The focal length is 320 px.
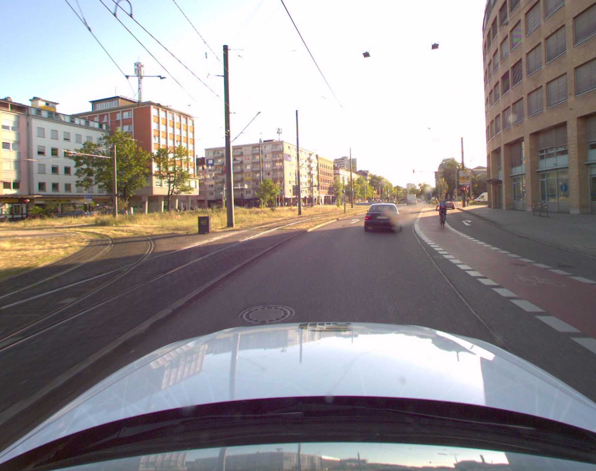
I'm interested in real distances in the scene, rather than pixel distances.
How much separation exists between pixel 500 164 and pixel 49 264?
137 feet

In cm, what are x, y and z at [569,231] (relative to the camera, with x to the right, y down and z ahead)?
(1189, -13, 1341)

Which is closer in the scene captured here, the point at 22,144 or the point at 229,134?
the point at 229,134

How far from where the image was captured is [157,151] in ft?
209

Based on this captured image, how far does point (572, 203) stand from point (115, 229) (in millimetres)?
32803

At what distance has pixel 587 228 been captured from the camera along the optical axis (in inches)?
543

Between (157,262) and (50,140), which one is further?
(50,140)

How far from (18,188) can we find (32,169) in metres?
3.44

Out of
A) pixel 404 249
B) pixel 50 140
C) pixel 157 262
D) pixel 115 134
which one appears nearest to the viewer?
pixel 157 262

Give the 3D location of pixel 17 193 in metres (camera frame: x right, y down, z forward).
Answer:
(-42.73, -6.58, 52.43)

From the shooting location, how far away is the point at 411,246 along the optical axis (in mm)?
10847

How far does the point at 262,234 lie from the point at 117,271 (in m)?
7.78

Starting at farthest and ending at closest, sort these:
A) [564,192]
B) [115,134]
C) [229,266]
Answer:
[115,134] → [564,192] → [229,266]

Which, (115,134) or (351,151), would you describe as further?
(115,134)

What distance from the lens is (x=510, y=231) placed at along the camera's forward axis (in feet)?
50.2

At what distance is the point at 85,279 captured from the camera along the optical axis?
24.2 ft

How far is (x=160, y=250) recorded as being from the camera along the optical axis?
11.6m

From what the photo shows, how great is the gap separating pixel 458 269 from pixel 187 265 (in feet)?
21.4

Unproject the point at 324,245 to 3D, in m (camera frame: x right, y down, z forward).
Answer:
(0.98, 0.30, 11.57)

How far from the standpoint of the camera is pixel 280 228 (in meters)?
18.3

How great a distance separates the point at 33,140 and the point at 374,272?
65919 mm

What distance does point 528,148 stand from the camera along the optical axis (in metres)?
26.7

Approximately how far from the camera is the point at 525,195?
29.4 metres
